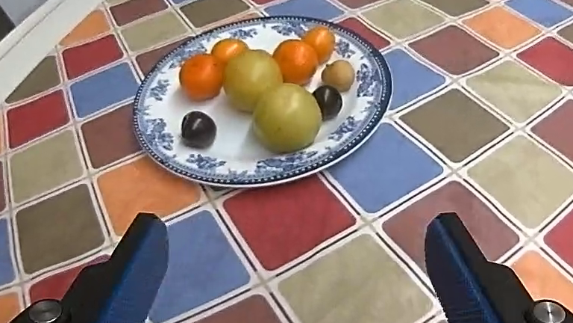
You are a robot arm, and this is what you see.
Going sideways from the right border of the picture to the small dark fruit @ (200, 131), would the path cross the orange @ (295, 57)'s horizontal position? yes
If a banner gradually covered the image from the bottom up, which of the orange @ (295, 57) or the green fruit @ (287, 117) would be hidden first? the green fruit
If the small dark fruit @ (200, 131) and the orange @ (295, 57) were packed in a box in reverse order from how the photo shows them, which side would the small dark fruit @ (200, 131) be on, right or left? right
